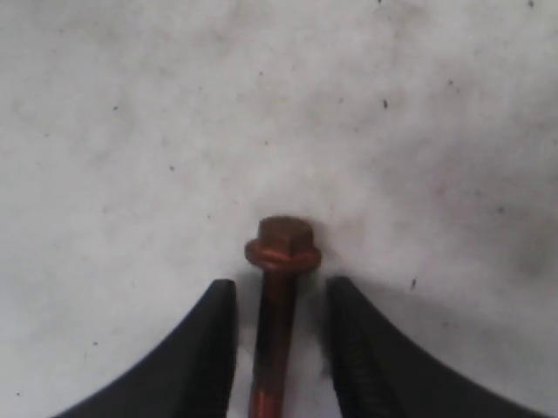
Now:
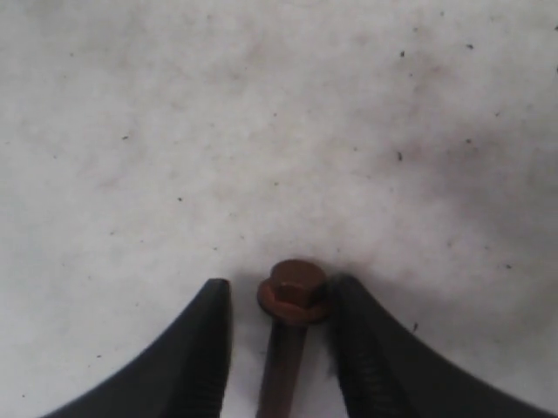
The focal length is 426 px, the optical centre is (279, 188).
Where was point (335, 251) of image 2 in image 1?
[328, 207]
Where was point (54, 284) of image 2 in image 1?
[48, 267]
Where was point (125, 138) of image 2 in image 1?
[115, 109]
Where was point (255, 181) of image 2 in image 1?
[245, 142]
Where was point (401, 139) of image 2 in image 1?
[385, 87]
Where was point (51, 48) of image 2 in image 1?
[43, 27]
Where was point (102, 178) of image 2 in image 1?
[94, 153]
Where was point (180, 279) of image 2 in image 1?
[175, 251]
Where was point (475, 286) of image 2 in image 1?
[470, 230]
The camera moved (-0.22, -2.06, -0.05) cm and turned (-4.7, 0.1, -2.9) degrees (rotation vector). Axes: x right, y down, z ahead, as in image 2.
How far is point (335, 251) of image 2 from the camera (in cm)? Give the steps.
In image 1: (328, 207)
Lens distortion: small
With the camera's turn undone = (328, 207) rotated by (4.7, -0.1, 2.9) degrees = (327, 174)
Shift in y = 174 - 251 = -77 px
Pixels from centre = 174 - 188 = -14 px
Depth = (focal length × move down - pixels from centre × move ahead) / shift = (426 × (-2.06) - (-14) × (-0.05)) / (-77) = (-877.56 - 0.7) / (-77) = -878.26 / (-77) = 11.4 cm
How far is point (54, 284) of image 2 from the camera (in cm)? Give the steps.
In image 1: (48, 267)
Lens distortion: small
With the camera's turn undone = (48, 267) rotated by (4.7, -0.1, 2.9) degrees = (47, 220)
Shift in y = 220 - 284 = -64 px
Pixels from centre = 220 - 188 = 32 px
Depth = (focal length × move down - pixels from centre × move ahead) / shift = (426 × (-2.06) - 32 × (-0.05)) / (-64) = (-877.56 - (-1.6)) / (-64) = -875.96 / (-64) = 13.7 cm
